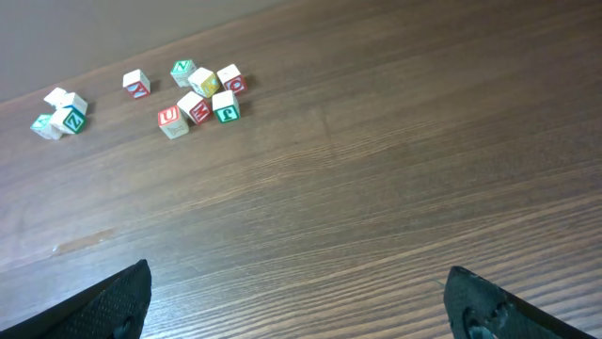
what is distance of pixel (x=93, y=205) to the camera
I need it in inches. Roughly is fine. 16
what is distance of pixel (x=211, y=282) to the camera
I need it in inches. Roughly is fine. 13
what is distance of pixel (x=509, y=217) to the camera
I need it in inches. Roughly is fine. 12
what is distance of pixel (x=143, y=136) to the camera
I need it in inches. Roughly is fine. 18
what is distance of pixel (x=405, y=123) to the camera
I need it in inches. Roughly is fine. 15
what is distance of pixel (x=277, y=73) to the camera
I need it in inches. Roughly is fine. 19
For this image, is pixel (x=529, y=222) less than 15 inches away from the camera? yes
